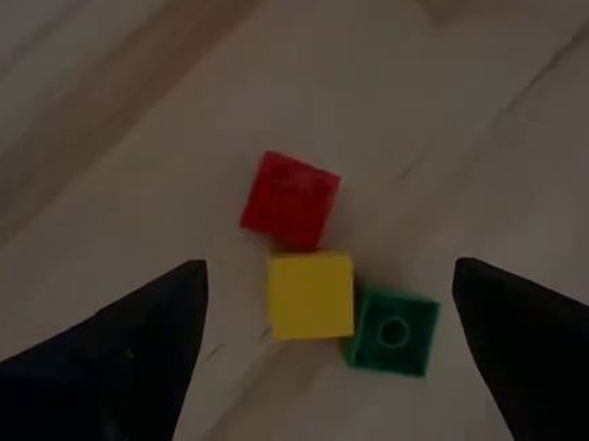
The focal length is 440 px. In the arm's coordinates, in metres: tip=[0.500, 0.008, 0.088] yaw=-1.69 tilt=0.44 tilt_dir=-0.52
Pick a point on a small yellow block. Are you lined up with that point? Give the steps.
Small yellow block: pixel (311, 278)
Going straight down, the gripper lands at: (298, 262)
Offset right in the image ≈ 0.005 m
Offset up in the image ≈ -0.006 m
Image right, in the arm's axes = (cos(yaw), sin(yaw)) = (cos(-1.69), sin(-1.69)) = (-0.119, -0.993)
Image up, in the arm's axes = (-sin(yaw), cos(yaw)) = (0.993, -0.119)
Move = offset right × image right + offset up × image up = 0.005 × (-0.119, -0.993) + (-0.006) × (0.993, -0.119) = (-0.007, -0.004) m
New position = tip + move = (0.500, 0.008) + (-0.007, -0.004) = (0.493, 0.004) m
Distance to move = √((-0.007)² + (-0.004)²) = 0.008 m
Lined up (within 0.02 m)? 0.008 < 0.02, so yes
